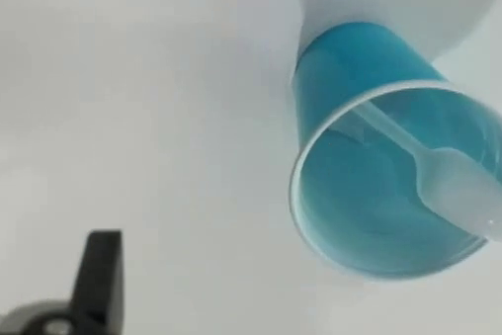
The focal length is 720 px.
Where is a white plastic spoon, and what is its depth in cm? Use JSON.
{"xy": [461, 191], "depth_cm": 32.8}
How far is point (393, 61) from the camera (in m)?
0.311
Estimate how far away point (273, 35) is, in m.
0.385
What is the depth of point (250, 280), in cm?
46.3
